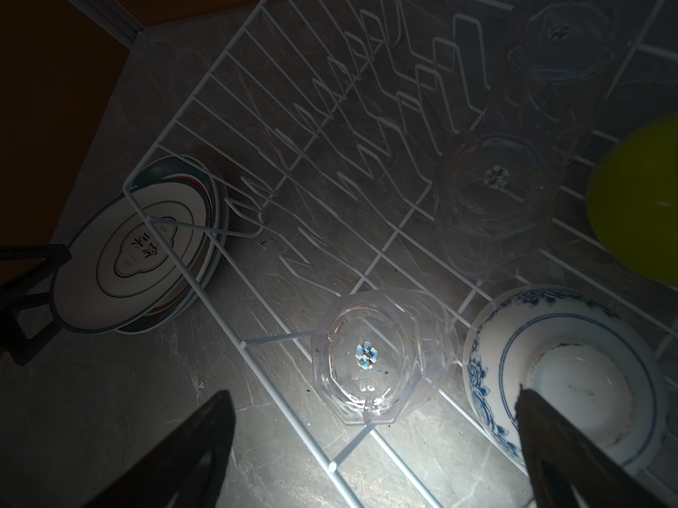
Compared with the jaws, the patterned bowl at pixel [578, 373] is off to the right.
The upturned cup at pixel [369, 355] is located 6.7 centimeters from the end effector's fingertips.
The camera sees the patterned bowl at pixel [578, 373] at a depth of 15.6 centimeters.
